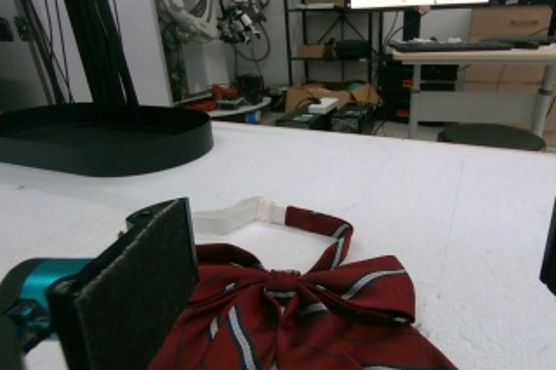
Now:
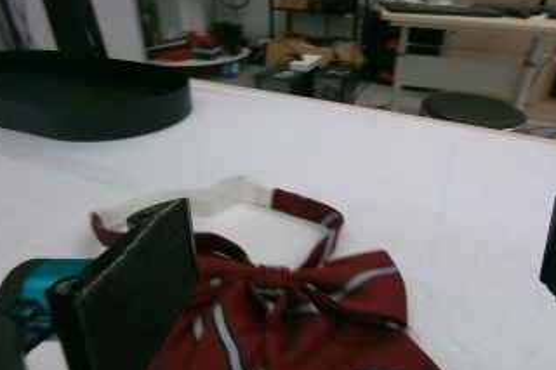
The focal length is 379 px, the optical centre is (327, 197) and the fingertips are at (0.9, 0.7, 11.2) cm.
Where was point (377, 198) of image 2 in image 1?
[388, 212]
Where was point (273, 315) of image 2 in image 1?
[284, 315]
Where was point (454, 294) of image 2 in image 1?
[464, 294]
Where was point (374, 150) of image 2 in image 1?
[385, 170]
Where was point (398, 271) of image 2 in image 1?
[407, 273]
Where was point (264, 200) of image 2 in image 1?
[278, 218]
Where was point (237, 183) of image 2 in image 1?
[253, 203]
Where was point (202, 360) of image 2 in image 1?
[217, 357]
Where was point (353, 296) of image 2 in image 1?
[361, 294]
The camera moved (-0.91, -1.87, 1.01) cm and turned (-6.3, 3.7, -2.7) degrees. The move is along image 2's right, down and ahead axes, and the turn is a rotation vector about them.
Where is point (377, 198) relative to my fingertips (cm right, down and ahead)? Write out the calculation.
Match in image 1: (388, 212)
Lens distortion: small
With the camera's turn undone = (388, 212) rotated by (6.3, -3.7, 2.7) degrees = (363, 173)
Shift in y = 173 - 198 = -25 px
Pixels from centre = 173 - 197 = -24 px
Depth = (focal length * move down - pixels from centre * move ahead) / shift = (379 * (-1.87) - (-24) * 1.01) / (-25) = (-708.73 - (-24.24)) / (-25) = -684.49 / (-25) = 27.4 cm
Right of the camera = (x - centre x) * depth / focal length = (377 - 327) * 27.4 / 379 = 3.6 cm
Down from the camera = (y - centre y) * depth / focal length = (198 - 197) * 27.4 / 379 = 0.1 cm
From the fingertips = (right, down, depth) - fingertips = (3.6, 0.1, 27.4) - (0.9, 0.7, 11.2) = (2.7, -0.6, 16.2) cm
Between the fingers? no
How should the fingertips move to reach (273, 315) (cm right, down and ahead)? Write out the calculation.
Match in image 1: (284, 315)
Lens distortion: small
With the camera's turn undone = (284, 315) rotated by (6.3, -3.7, 2.7) degrees = (256, 269)
Shift in y = 269 - 315 = -46 px
Pixels from centre = 269 - 197 = 72 px
Depth = (focal length * move down - pixels from centre * move ahead) / shift = (379 * (-1.87) - 72 * 1.01) / (-46) = (-708.73 - 72.72) / (-46) = -781.45 / (-46) = 17.0 cm
Right of the camera = (x - centre x) * depth / focal length = (273 - 327) * 17.0 / 379 = -2.4 cm
Down from the camera = (y - centre y) * depth / focal length = (315 - 197) * 17.0 / 379 = 5.3 cm
From the fingertips = (right, down, depth) - fingertips = (-2.4, 5.3, 17.0) - (0.9, 0.7, 11.2) = (-3.3, 4.6, 5.8) cm
Between the fingers? no
